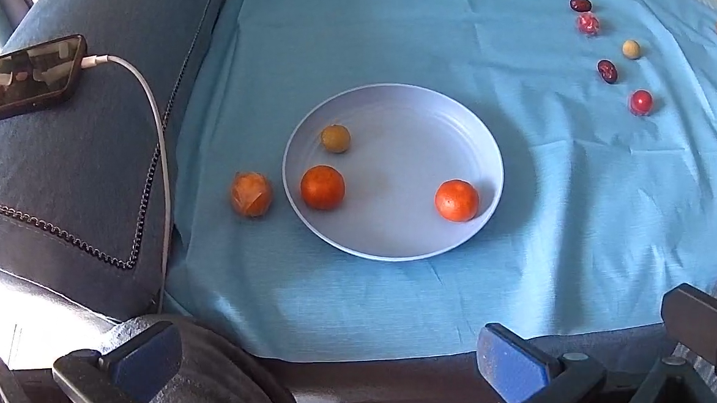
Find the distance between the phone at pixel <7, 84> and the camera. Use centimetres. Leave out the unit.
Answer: 29.5
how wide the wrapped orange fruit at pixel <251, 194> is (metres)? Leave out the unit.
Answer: 0.036
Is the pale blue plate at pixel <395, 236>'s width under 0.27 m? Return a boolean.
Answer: true
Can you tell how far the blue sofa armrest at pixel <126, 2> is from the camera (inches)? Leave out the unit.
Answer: 15.5
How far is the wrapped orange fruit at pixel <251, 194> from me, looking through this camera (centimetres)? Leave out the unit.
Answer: 38.4
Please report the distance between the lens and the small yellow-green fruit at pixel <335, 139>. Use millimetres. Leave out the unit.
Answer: 420
